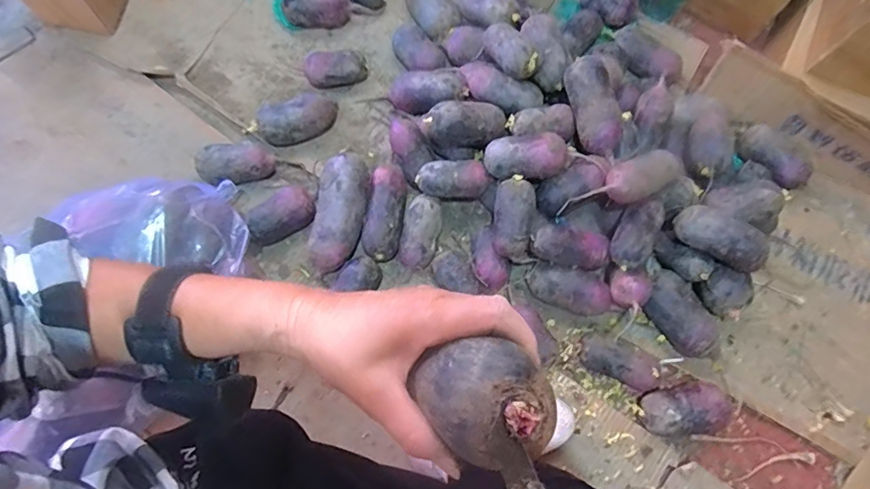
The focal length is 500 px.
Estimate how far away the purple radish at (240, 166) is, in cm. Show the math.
Edges: (194, 166), (276, 159)
True span ≈ 13.5 cm
Span in the image = √((276 - 194)² + (166 - 159)²) = 82 px
Depth = focal length × true span / span in the image = 500 × 13.5 / 82 = 82.3 cm
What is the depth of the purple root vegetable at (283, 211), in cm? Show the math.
Edges: (249, 232), (314, 198)
True span ≈ 11.9 cm
Span in the image = √((314 - 249)² + (232 - 198)²) = 73 px
Depth = focal length × true span / span in the image = 500 × 11.9 / 73 = 81.5 cm
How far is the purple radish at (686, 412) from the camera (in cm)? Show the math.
Edges: (643, 411), (734, 404)
True span ≈ 13.7 cm
Span in the image = √((734 - 643)² + (411 - 404)²) = 91 px
Depth = focal length × true span / span in the image = 500 × 13.7 / 91 = 75.3 cm
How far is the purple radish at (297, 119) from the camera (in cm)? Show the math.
Edges: (257, 132), (338, 107)
True span ≈ 14.5 cm
Span in the image = √((338 - 257)² + (132 - 107)²) = 85 px
Depth = focal length × true span / span in the image = 500 × 14.5 / 85 = 85.3 cm
